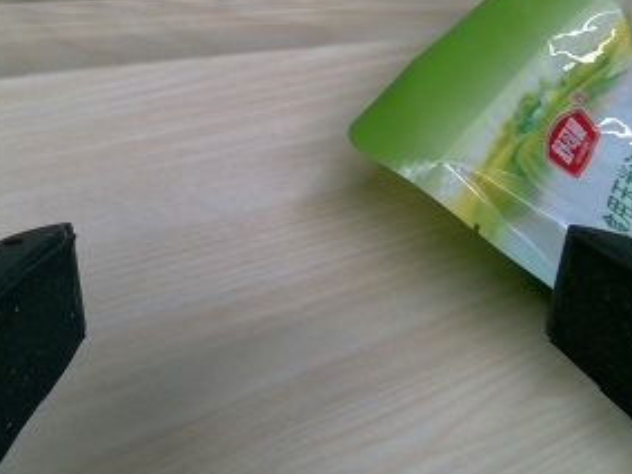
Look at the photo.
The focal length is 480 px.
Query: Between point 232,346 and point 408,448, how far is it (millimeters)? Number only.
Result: 66
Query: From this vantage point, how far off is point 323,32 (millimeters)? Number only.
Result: 217
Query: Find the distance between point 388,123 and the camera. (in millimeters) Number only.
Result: 165
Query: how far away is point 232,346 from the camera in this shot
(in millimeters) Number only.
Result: 149
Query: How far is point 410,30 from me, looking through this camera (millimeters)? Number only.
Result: 241
